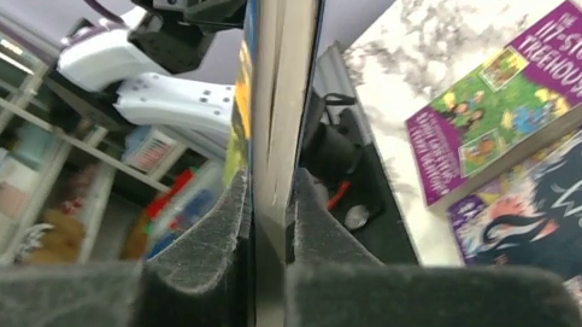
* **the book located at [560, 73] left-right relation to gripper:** right
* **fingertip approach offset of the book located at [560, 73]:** 0.197 metres
